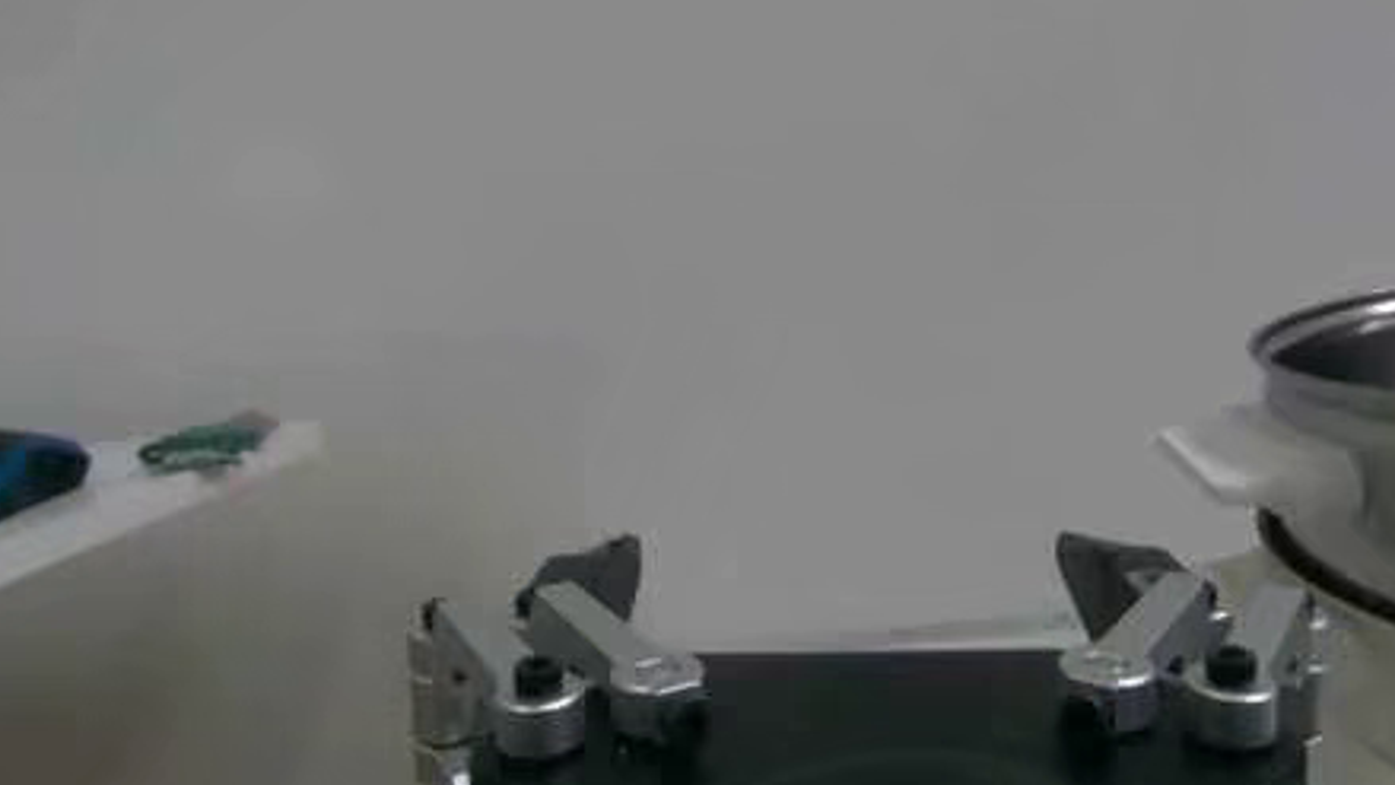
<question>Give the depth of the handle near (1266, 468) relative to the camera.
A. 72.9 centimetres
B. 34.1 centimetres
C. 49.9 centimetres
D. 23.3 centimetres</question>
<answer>B.</answer>
